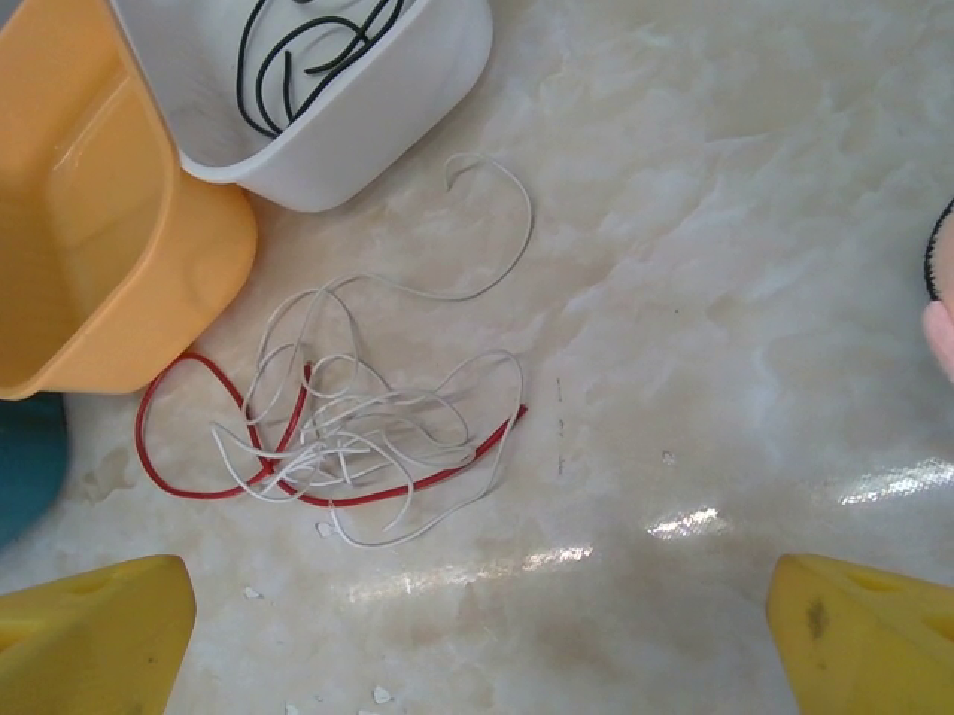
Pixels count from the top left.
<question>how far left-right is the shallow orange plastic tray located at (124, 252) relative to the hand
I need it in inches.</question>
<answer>left: 8.6 in</answer>
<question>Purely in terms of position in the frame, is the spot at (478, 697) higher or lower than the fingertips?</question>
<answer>lower</answer>
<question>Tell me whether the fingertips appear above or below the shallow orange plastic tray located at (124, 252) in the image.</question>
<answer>below</answer>
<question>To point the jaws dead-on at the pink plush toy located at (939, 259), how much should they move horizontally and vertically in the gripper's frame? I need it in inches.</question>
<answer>right: 4.3 in, then up: 1.4 in</answer>
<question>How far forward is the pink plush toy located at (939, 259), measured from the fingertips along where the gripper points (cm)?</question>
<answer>6.5 cm</answer>
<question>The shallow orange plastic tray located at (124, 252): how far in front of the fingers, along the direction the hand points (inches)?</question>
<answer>11.4 in</answer>
